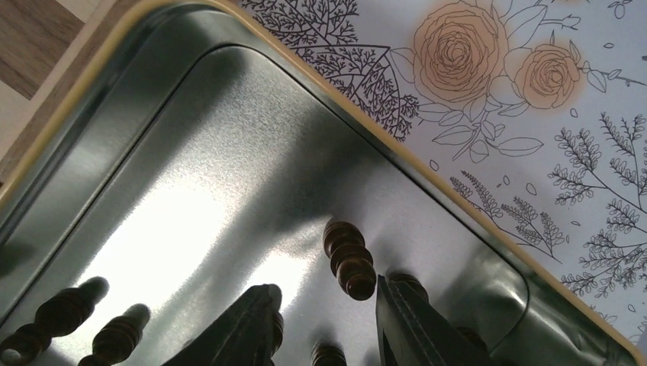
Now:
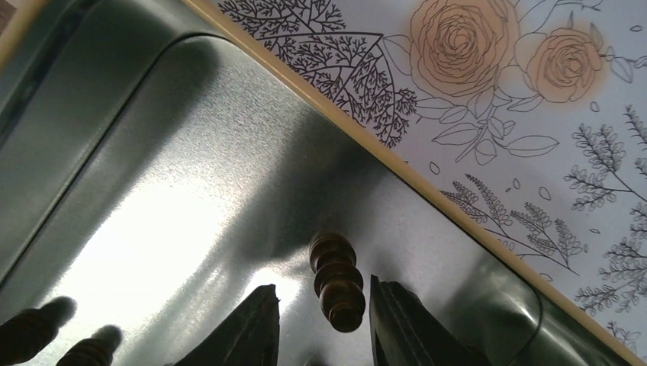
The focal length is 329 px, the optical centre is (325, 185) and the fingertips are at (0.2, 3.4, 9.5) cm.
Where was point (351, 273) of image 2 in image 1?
[362, 252]
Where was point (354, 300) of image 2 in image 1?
[367, 272]
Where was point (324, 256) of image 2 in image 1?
[337, 241]
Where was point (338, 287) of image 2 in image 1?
[352, 263]
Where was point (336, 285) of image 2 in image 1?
[350, 261]
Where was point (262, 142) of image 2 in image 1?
[283, 139]
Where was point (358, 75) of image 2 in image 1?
[368, 82]
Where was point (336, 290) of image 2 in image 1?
[351, 266]
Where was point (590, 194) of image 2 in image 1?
[571, 190]
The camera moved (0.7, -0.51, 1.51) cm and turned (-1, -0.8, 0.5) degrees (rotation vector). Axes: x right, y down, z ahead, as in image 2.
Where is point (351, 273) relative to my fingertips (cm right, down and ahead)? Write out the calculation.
Match in image 1: (362, 252)
Lens distortion: small
With the camera's turn undone = (362, 252) rotated by (1, 0.8, -0.5) degrees = (367, 246)
Shift in y = 246 - 273 = -27 px
Pixels from centre = 246 - 185 = 61 px
Depth = (focal length * move down - pixels from centre * move ahead) / shift = (329 * (-0.51) - 61 * 1.51) / (-27) = (-167.79 - 92.11) / (-27) = -259.9 / (-27) = 9.6 cm
Right of the camera = (x - centre x) * depth / focal length = (351 - 325) * 9.6 / 329 = 0.8 cm
Down from the camera = (y - centre y) * depth / focal length = (273 - 185) * 9.6 / 329 = 2.6 cm
From the fingertips = (right, down, depth) - fingertips = (0.8, 2.6, 9.6) - (0.2, 3.4, 9.5) = (0.6, -0.8, 0.1) cm
Between the fingers? yes
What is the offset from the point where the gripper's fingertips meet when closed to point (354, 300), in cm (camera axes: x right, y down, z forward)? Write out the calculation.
Match in image 1: (367, 272)
Lens distortion: small
With the camera's turn undone = (367, 272) rotated by (1, 0.8, -0.5) degrees = (372, 266)
Shift in y = 266 - 300 = -34 px
Pixels from centre = 266 - 185 = 81 px
Depth = (focal length * move down - pixels from centre * move ahead) / shift = (329 * (-0.51) - 81 * 1.51) / (-34) = (-167.79 - 122.31) / (-34) = -290.1 / (-34) = 8.5 cm
Right of the camera = (x - centre x) * depth / focal length = (354 - 325) * 8.5 / 329 = 0.7 cm
Down from the camera = (y - centre y) * depth / focal length = (300 - 185) * 8.5 / 329 = 3.0 cm
From the fingertips = (right, down, depth) - fingertips = (0.7, 3.0, 8.5) - (0.2, 3.4, 9.5) = (0.5, -0.4, -1.0) cm
Between the fingers? yes
